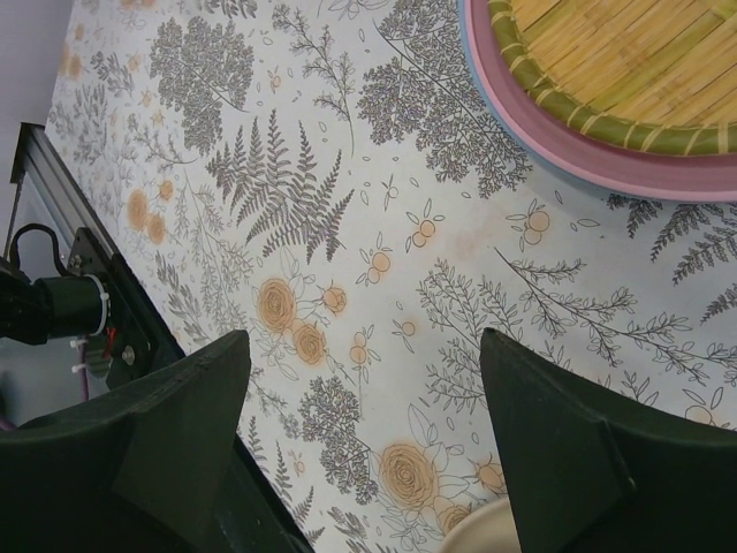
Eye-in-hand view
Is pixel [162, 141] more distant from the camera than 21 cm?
yep
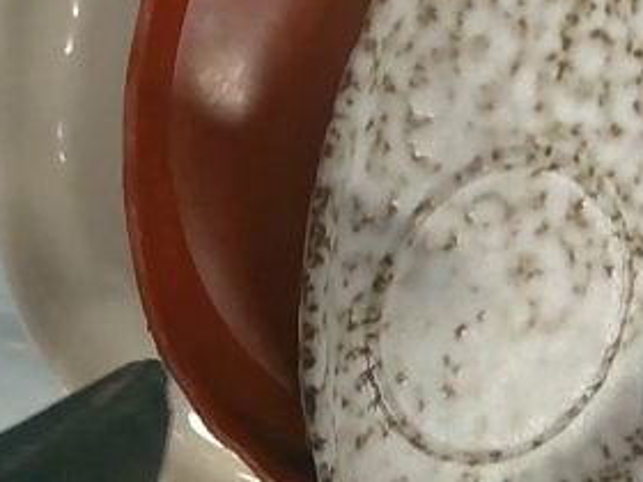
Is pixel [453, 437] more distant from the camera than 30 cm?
nope
